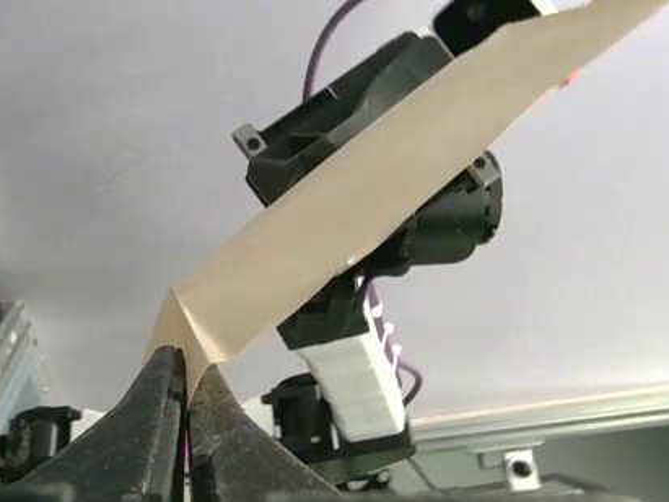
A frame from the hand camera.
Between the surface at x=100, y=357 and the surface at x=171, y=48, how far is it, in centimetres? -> 44.0 centimetres.
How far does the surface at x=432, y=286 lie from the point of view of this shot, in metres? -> 0.938 metres.
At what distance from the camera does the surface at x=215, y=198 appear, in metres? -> 0.864 metres.
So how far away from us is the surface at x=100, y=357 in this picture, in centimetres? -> 94.9 centimetres.
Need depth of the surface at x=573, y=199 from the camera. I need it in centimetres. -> 89.7 centimetres.
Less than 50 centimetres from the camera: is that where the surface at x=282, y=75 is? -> No.
